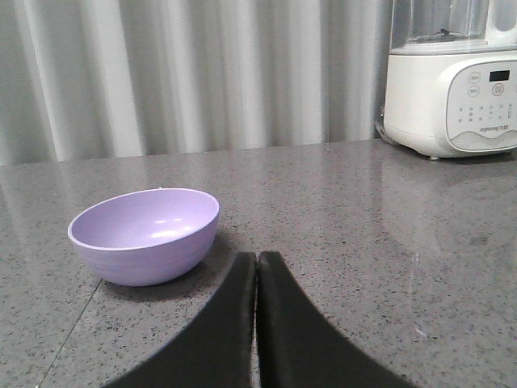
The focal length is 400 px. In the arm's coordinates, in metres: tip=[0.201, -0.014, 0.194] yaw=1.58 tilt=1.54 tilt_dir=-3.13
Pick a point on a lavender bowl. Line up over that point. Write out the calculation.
Lavender bowl: at (140, 238)
Going straight down, the gripper lands: below the picture
Gap right in the picture ≈ -0.128 m
Gap up in the picture ≈ 0.266 m
Picture right, in the arm's axes = (cos(yaw), sin(yaw)) = (cos(1.58), sin(1.58)) = (-0.009, 1.000)
Picture up, in the arm's axes = (-sin(yaw), cos(yaw)) = (-1.000, -0.009)
Move = gap right × picture right + gap up × picture up = -0.128 × (-0.009, 1.000) + 0.266 × (-1.000, -0.009) = (-0.265, -0.130) m
New position = tip + move = (0.201, -0.014) + (-0.265, -0.130) = (-0.064, -0.144) m
Length of the move = √((-0.265)² + (-0.130)²) = 0.295 m
Lined up before moving (within 0.02 m)? 0.295 ≥ 0.02, so no
